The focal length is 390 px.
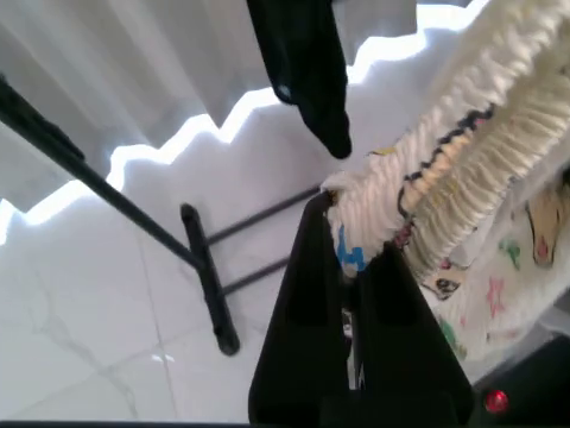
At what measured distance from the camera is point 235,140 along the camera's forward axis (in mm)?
1051

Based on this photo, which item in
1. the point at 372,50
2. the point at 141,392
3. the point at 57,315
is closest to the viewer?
the point at 141,392

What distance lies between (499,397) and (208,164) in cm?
82.2

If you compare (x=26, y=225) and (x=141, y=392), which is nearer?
(x=141, y=392)

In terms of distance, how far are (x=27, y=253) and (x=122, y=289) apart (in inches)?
12.37

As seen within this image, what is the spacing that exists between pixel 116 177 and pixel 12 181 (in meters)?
0.261

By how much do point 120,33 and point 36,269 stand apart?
61.5 centimetres

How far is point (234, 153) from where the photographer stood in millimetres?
1030

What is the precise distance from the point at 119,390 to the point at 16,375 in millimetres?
264

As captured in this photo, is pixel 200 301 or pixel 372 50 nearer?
pixel 200 301

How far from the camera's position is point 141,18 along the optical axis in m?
0.851

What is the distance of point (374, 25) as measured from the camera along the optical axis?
1.039 metres

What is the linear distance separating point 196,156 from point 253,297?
43.4 cm

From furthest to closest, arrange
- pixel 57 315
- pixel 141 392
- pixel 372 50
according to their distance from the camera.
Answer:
1. pixel 372 50
2. pixel 57 315
3. pixel 141 392

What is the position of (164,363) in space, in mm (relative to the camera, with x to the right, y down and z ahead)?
(-253, 314, 815)

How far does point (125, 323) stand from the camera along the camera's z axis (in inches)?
34.47

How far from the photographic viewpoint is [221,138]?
1.059m

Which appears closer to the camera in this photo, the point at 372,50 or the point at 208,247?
the point at 208,247

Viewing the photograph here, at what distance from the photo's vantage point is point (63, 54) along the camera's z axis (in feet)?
2.837

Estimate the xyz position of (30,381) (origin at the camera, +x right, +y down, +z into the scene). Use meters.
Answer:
(-0.560, 0.368, 0.861)

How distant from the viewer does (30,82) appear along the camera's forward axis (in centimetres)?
88.6

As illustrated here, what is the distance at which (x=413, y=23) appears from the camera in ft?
3.418

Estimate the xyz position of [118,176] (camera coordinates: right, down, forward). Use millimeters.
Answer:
(-459, -103, 1079)
